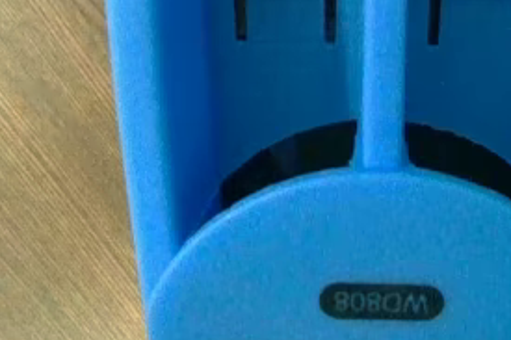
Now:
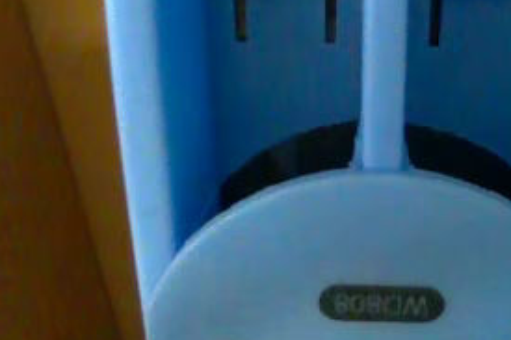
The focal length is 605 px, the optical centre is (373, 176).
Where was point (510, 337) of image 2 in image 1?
moved
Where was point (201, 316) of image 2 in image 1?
moved
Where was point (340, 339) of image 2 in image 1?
moved
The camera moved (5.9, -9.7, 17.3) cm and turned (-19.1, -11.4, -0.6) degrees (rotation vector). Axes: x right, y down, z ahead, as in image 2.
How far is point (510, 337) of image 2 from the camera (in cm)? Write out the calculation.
Same point in image 1: it moved, so can't triangulate
Depth ≈ 6.4 cm
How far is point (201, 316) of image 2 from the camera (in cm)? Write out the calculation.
Same point in image 1: it moved, so can't triangulate
Depth ≈ 6.3 cm
